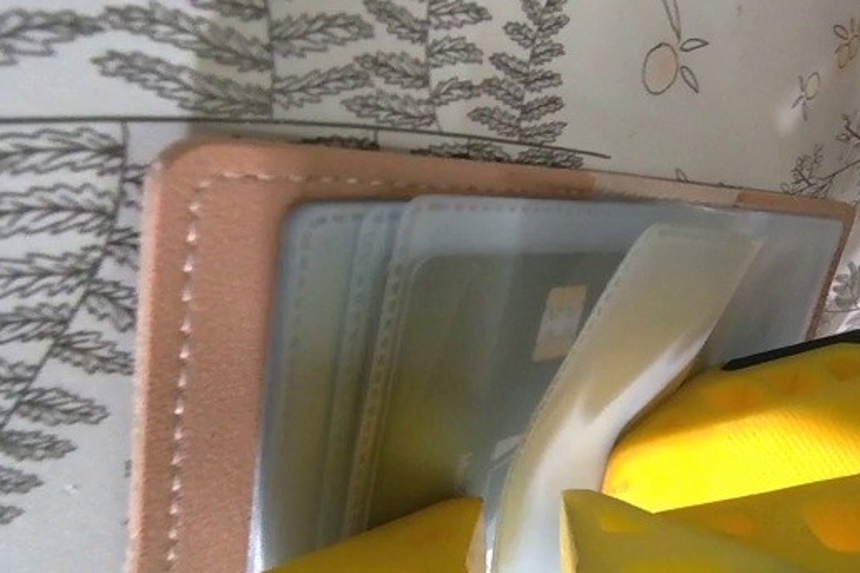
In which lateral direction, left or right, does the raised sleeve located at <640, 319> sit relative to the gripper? Right.
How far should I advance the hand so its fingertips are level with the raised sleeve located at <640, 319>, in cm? 2.9 cm.
